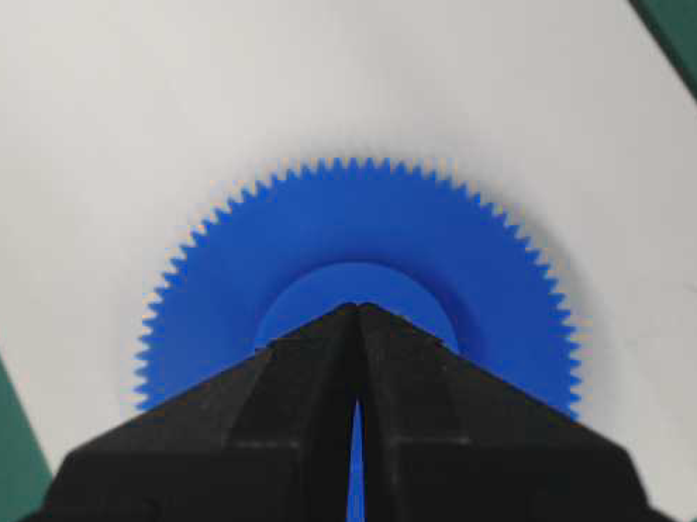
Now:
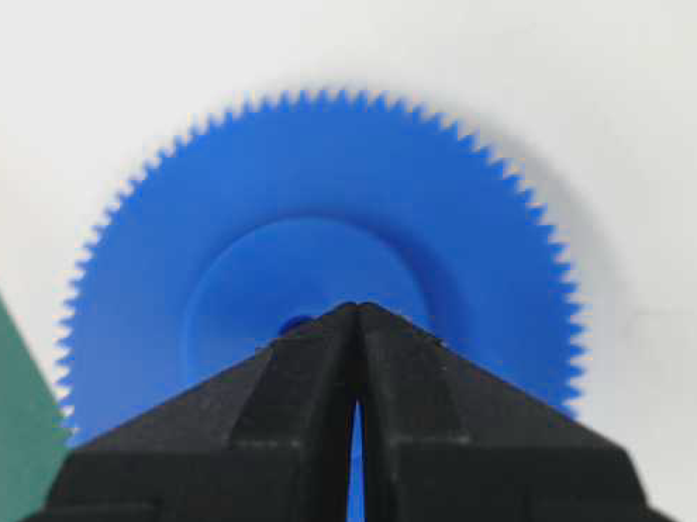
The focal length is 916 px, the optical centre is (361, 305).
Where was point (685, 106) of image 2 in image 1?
[587, 243]
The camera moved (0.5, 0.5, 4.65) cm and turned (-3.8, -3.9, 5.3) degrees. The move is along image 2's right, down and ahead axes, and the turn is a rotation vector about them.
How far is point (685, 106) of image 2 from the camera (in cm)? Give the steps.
In image 1: (587, 243)
Lens distortion: small
With the camera's turn undone = (587, 243) rotated by (3.8, 3.9, -5.3) degrees = (647, 156)
Parallax in y = 156 - 106 = 50 px
Pixels from centre = 156 - 305 = -149 px
Depth = (focal length * move down - pixels from centre * move ahead) / parallax = (916 * 0.5 - (-149) * 4.65) / 50 = (458 - (-692.85)) / 50 = 1150.85 / 50 = 23.0 cm
